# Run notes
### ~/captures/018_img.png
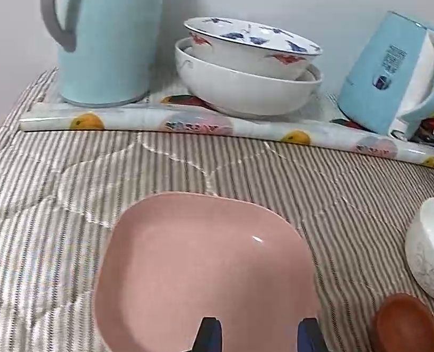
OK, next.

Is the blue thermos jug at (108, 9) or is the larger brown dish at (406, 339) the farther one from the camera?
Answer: The blue thermos jug.
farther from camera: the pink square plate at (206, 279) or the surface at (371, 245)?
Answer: The surface at (371, 245).
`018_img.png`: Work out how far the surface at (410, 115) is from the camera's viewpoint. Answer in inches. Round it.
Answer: Around 16 in.
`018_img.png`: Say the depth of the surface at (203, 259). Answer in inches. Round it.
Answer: Around 9 in.
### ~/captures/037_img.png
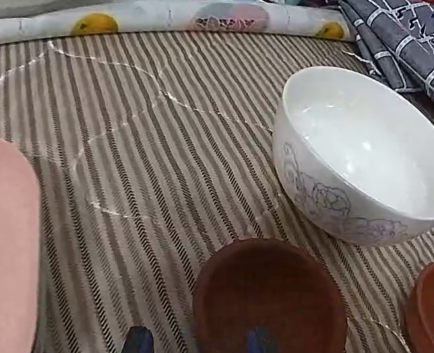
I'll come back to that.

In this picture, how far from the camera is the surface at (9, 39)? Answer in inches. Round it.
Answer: Around 11 in.
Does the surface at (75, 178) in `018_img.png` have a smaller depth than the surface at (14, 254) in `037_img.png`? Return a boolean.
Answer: False
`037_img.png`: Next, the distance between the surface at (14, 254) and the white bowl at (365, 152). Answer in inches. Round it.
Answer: Around 9 in.
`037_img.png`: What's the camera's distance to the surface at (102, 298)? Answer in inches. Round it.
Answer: Around 7 in.
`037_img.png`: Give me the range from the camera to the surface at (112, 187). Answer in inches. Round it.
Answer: Around 9 in.
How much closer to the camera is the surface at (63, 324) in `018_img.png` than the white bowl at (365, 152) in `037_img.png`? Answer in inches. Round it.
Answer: 3 in.
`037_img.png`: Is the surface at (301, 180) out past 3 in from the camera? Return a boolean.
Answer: True
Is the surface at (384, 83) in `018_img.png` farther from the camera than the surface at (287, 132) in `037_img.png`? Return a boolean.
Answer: True
